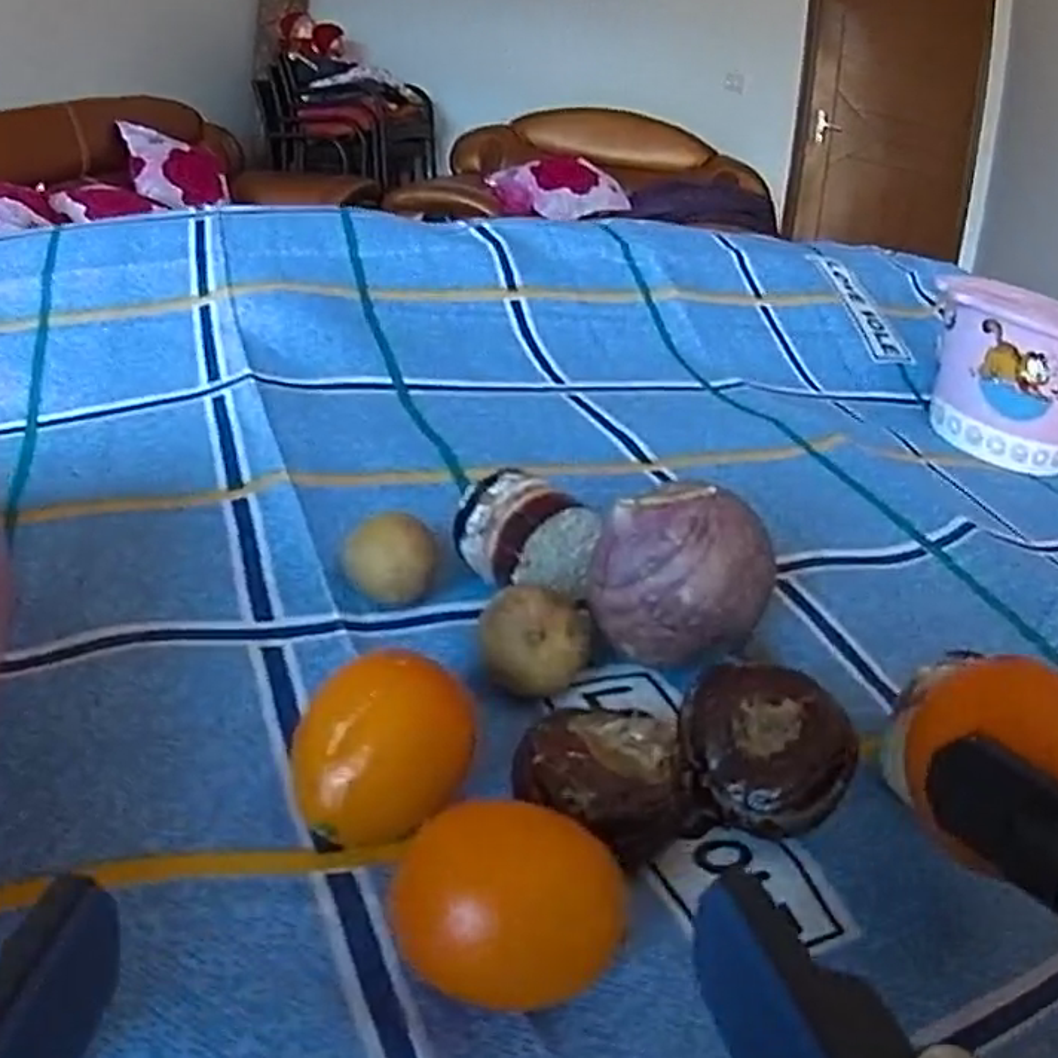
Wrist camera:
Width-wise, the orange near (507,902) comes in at 4 cm.
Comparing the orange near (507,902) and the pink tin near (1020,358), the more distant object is the pink tin.
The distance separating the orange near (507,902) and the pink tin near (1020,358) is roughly 40 cm.
